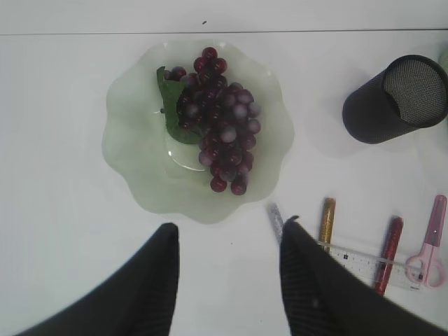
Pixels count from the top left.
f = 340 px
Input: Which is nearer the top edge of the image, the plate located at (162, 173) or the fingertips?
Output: the plate located at (162, 173)
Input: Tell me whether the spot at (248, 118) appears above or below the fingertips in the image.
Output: above
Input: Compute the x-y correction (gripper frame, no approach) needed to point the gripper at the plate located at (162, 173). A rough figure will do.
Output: left: 3 in, down: 4 in
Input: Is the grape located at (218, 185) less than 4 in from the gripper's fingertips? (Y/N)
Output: N
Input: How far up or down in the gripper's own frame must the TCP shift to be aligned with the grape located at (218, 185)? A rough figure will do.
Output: down: 4 in
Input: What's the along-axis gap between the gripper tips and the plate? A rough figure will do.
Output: 11 in
